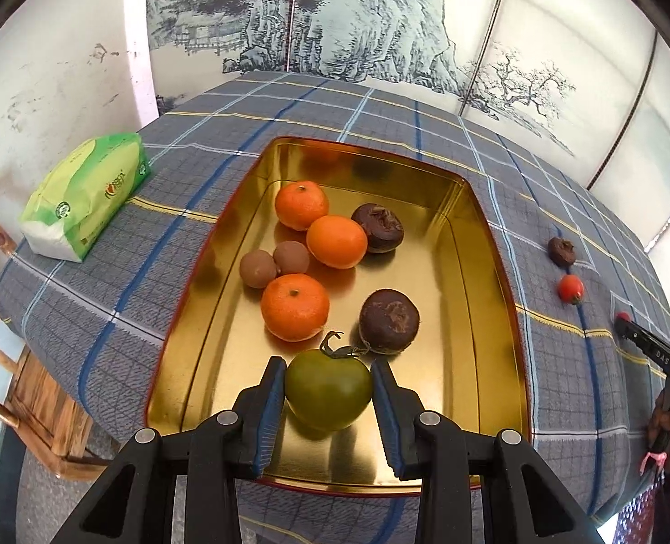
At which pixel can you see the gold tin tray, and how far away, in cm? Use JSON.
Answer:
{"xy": [499, 275], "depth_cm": 16.2}

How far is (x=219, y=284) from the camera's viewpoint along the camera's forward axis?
0.543ft

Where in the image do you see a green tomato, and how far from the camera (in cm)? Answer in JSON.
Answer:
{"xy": [328, 396], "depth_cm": 10.2}

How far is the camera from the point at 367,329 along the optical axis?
15.5cm

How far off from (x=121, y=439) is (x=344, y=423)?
13.8 cm

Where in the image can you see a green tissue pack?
(85, 198)

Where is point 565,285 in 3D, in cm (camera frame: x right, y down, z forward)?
(24.1, 0.8, 21.9)

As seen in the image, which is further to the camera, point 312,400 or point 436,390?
point 436,390

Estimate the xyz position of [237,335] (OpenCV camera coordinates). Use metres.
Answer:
(-0.059, 0.038, 0.159)

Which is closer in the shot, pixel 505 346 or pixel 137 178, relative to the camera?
pixel 505 346

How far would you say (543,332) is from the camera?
198 millimetres

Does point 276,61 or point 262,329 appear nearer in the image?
point 262,329

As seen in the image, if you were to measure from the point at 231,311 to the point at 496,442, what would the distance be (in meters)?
0.16

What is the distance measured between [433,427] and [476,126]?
666 millimetres

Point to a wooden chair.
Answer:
(47, 400)

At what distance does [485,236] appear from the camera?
187mm

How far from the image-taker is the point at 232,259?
18.4 cm

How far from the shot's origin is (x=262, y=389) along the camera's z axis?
9.0 cm

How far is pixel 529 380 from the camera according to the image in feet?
0.55

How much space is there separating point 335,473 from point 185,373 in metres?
0.10

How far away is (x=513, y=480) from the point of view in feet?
0.15
